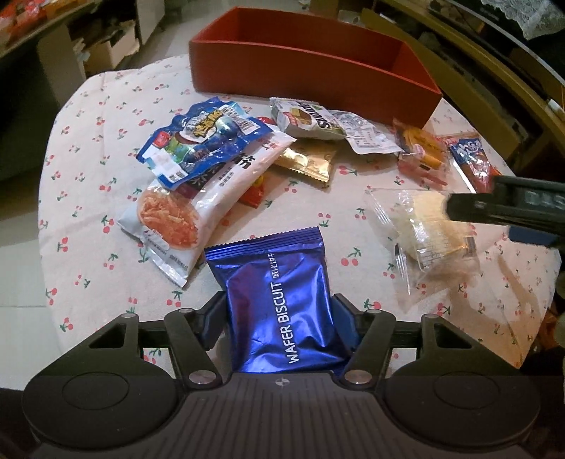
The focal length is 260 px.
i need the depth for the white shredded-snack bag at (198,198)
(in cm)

It's about 16.6 centimetres away.

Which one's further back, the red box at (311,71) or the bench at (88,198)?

The red box lies farther out.

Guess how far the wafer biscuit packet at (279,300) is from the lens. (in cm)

It's about 14.0 centimetres away.

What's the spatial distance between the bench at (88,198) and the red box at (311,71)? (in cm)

Roughly 24.6 centimetres.

